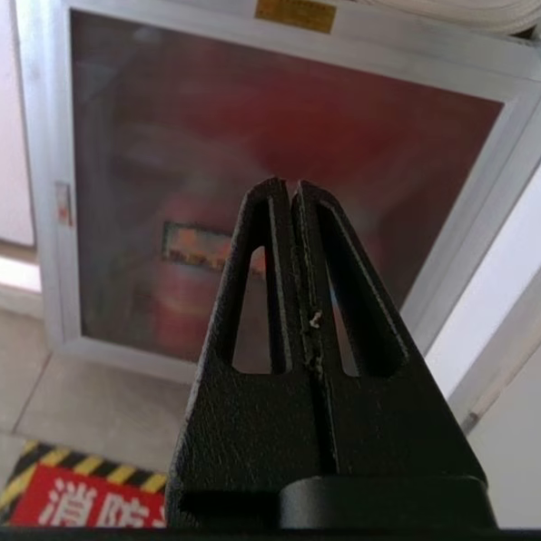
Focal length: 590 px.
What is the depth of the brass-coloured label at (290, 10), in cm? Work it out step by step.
Real span ≈ 9.2 cm
Endpoints: (256, 3), (333, 20)
Span in the image = √((333 - 256)² + (20 - 3)²) = 79 px
Depth = focal length × real span / span in the image = 590 × 9.2 / 79 = 68.7 cm
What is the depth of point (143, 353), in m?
1.17
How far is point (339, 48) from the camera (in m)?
0.71
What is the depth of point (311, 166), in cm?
82.8
